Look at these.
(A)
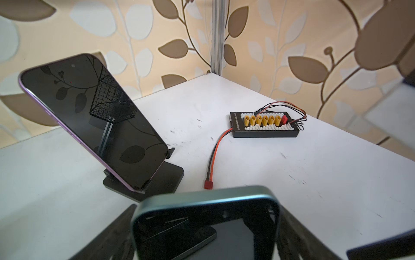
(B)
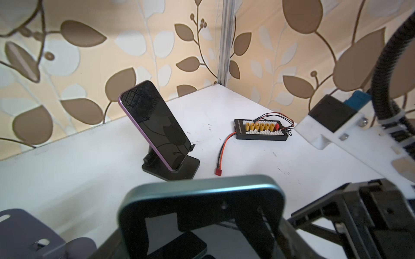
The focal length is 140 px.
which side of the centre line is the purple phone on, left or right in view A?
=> Left
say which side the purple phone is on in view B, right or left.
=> Left
